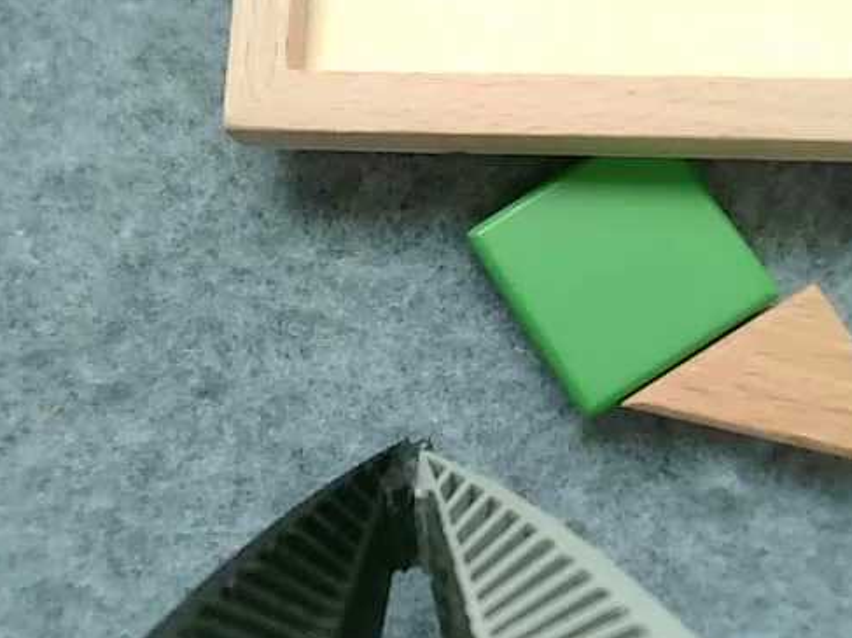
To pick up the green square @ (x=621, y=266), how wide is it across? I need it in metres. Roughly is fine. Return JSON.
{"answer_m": 0.03}

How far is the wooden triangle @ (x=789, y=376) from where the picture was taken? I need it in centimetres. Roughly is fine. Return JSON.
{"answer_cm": 12}

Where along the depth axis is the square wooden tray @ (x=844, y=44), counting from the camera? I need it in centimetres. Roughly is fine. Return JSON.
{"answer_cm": 13}

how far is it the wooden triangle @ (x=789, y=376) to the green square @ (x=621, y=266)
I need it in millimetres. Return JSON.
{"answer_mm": 30}

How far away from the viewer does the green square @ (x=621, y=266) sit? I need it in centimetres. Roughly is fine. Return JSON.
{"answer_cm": 12}

